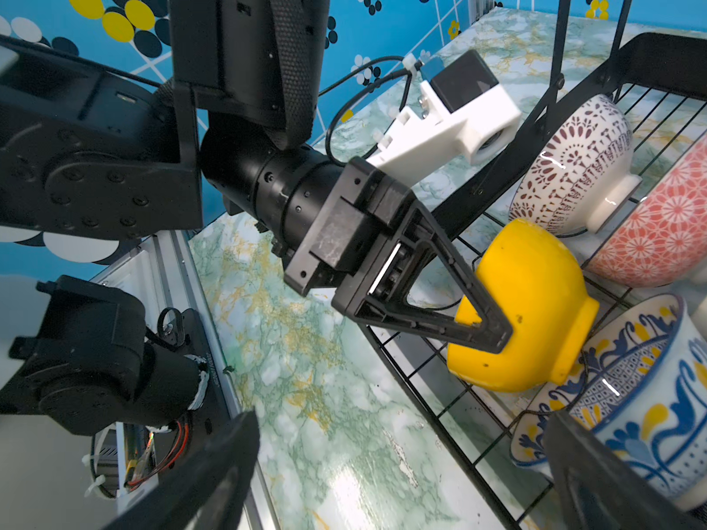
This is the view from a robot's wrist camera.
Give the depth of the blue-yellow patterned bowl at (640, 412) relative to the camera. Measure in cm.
10
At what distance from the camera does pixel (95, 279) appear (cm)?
52
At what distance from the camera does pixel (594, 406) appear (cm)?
18
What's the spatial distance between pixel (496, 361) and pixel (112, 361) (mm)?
272
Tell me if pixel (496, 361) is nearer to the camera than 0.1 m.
no
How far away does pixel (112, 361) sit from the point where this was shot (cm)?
25
